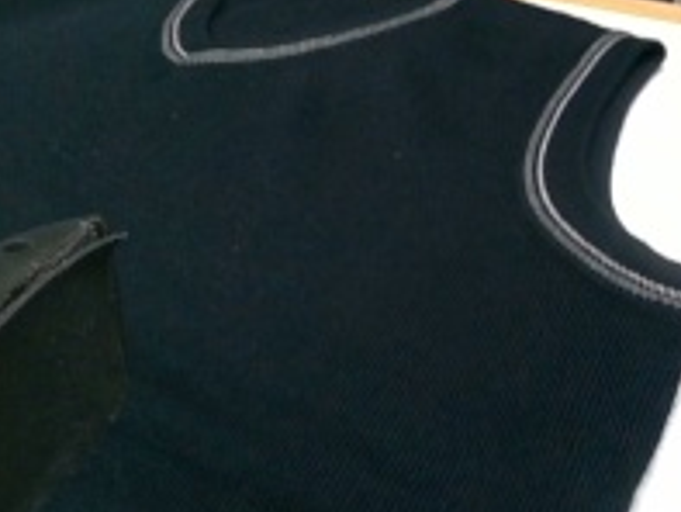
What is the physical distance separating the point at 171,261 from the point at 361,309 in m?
0.063

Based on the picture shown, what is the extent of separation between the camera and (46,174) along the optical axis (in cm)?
27.8

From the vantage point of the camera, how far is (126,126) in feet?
0.988

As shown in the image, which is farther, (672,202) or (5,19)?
(5,19)

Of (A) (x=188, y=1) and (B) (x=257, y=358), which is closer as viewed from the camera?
(B) (x=257, y=358)

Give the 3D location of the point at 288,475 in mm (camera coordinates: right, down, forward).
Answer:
(-11, 48, 171)

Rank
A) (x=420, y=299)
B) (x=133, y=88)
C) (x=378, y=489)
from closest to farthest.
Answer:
(x=378, y=489), (x=420, y=299), (x=133, y=88)

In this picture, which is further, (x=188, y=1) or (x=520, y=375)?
(x=188, y=1)

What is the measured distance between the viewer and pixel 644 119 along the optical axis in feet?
1.008

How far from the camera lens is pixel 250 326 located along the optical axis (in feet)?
0.682

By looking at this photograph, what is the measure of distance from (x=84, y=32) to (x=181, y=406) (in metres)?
0.261

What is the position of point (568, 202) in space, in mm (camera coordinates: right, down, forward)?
(79, -18, 251)

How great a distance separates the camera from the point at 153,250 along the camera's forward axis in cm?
23.9

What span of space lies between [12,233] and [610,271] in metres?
0.188

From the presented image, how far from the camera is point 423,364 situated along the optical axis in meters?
0.192

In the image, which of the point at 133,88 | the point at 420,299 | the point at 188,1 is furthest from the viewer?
the point at 188,1

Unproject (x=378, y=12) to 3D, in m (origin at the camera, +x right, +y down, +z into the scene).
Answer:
(0.022, -0.134, 0.408)

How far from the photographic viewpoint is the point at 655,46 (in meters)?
0.358

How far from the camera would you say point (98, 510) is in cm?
16.8

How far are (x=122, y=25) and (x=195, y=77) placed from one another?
83mm

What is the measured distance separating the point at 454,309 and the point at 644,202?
9.7cm

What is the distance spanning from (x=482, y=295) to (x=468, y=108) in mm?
123

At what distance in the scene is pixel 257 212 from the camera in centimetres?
24.9
